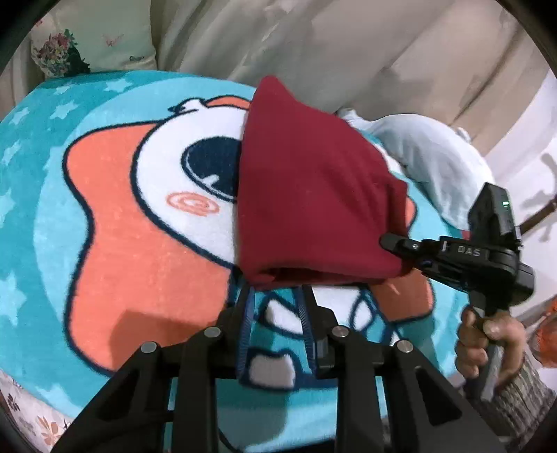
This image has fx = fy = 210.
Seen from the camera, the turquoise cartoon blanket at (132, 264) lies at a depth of 14 centimetres.
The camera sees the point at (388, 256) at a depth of 19 centimetres.
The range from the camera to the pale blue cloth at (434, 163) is 34 centimetres.
